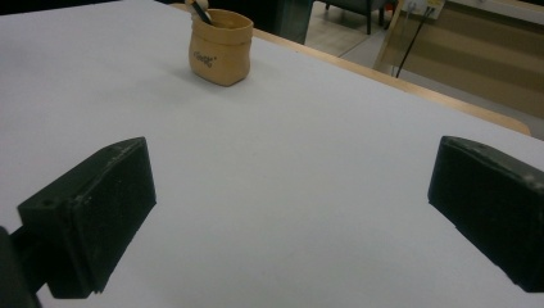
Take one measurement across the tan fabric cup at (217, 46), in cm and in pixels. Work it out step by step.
True size ≈ 7.7 cm
Opposite edges: (190, 45), (249, 49)
Size in pixels = √((249 - 190)² + (49 - 45)²) = 59 px
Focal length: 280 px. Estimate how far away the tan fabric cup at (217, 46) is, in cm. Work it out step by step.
Distance = focal length · true size / size in pixels = 280 · 7.7 / 59 = 36.5 cm
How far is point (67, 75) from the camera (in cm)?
35.0
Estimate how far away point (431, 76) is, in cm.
142.3
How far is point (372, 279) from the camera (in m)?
0.197
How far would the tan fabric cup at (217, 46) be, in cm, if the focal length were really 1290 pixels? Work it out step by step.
Distance = focal length · true size / size in pixels = 1290 · 7.7 / 59 = 168.4 cm
